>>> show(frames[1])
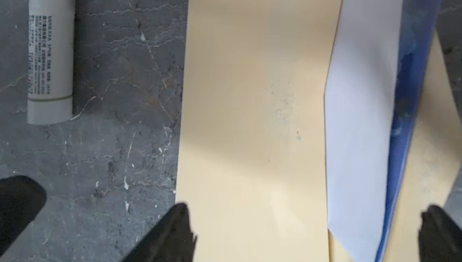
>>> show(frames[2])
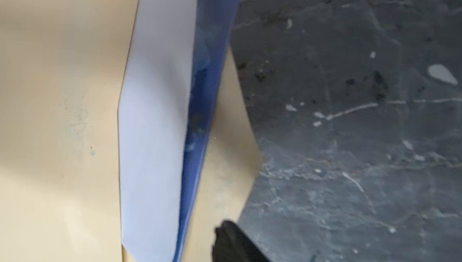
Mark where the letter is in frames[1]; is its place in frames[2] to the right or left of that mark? Left.
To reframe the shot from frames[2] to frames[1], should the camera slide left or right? Left.
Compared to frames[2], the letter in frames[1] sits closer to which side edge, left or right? Right.
